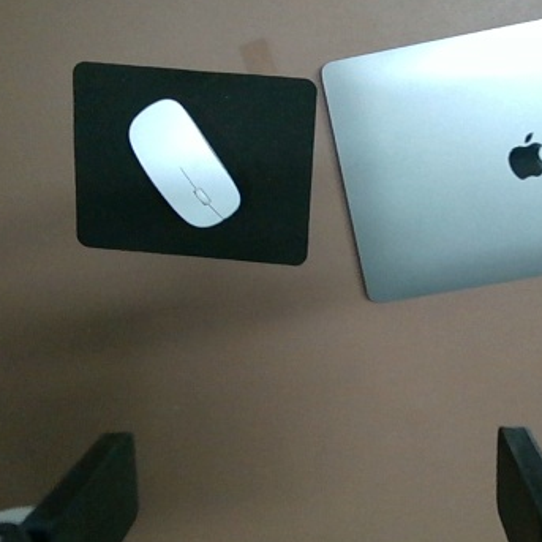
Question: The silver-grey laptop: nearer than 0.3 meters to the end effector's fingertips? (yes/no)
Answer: No.

